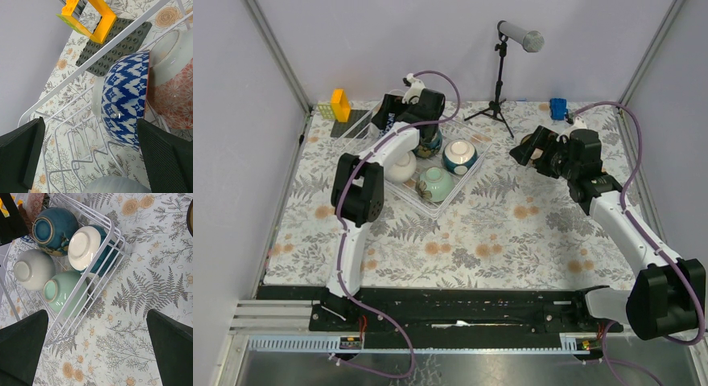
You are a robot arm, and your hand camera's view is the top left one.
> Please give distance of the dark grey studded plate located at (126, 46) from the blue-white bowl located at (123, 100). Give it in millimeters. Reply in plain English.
My estimate is 194 mm.
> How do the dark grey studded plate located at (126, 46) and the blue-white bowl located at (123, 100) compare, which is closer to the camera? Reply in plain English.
That's the blue-white bowl.
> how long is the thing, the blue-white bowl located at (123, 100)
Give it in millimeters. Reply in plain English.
Around 93 mm, longest side.
